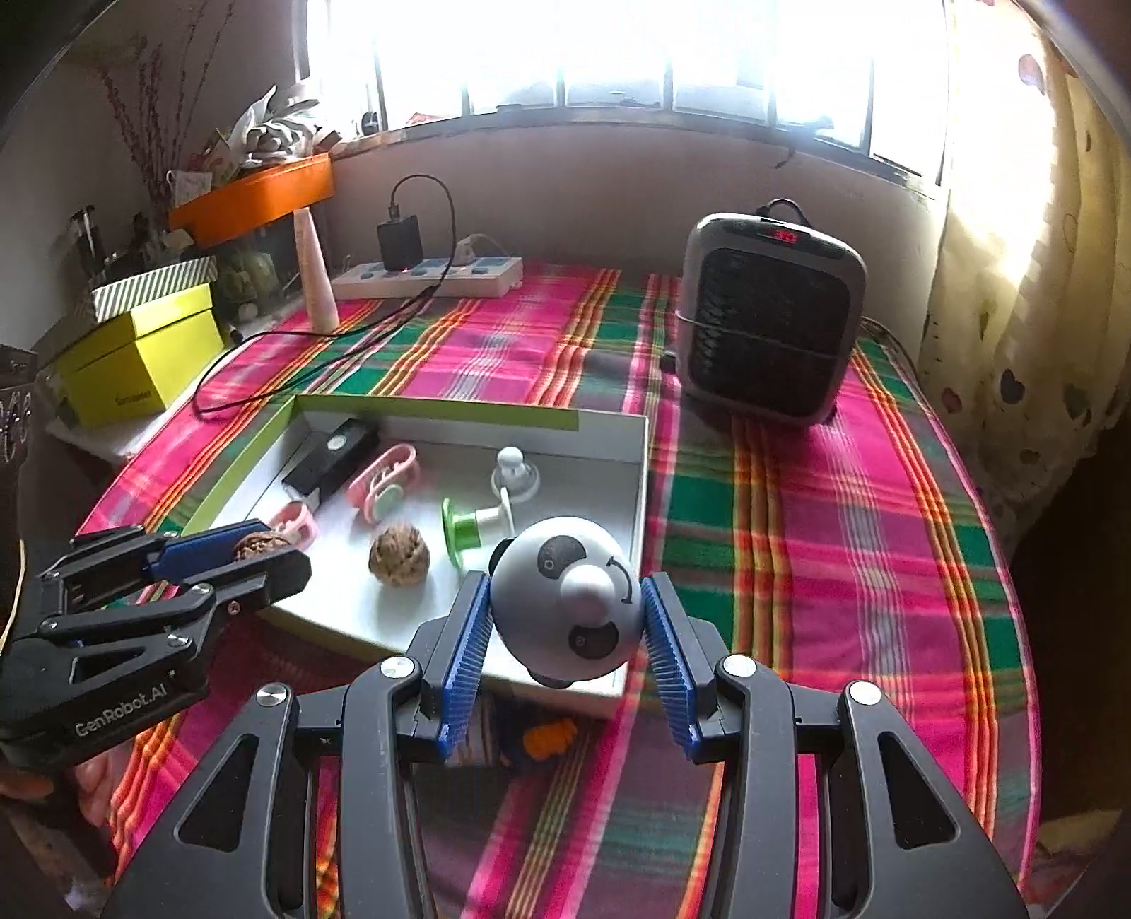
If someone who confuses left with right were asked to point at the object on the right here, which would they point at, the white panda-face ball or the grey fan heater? the white panda-face ball
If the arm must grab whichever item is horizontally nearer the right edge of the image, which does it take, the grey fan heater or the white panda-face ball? the grey fan heater
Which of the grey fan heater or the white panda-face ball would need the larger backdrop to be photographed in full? the grey fan heater
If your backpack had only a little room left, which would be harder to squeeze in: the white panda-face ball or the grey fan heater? the grey fan heater
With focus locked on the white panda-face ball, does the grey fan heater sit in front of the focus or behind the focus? behind the focus
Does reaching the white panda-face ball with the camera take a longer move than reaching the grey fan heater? no
